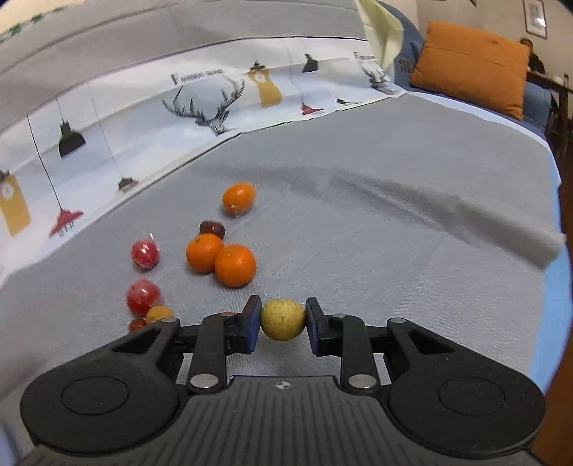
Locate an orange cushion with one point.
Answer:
(472,64)

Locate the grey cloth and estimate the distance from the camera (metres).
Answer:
(394, 179), 0.300 metres

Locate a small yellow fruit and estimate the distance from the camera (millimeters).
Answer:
(282, 319), 120 millimeters

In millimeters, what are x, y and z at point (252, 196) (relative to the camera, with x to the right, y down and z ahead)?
(-37, -50, 309)

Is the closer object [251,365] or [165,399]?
[165,399]

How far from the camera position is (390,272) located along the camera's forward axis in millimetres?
207

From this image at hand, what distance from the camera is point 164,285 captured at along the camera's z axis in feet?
0.76

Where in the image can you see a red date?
[137, 324]

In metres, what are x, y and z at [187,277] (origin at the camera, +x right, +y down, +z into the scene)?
(-0.091, 0.035, 0.236)

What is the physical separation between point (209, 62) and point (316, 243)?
1.605ft

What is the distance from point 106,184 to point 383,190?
1.501 ft

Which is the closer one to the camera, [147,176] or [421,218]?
[421,218]

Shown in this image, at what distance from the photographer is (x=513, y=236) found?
202 millimetres

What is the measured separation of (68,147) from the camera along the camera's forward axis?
1.153ft

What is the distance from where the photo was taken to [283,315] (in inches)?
4.76

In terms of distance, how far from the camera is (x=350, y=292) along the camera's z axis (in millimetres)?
198

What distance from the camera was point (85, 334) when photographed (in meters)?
0.19

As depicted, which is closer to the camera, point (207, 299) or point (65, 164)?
point (207, 299)

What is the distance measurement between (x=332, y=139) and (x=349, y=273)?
0.985ft

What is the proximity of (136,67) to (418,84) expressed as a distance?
107.3 centimetres

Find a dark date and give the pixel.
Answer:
[212, 228]

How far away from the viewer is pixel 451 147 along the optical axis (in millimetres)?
397
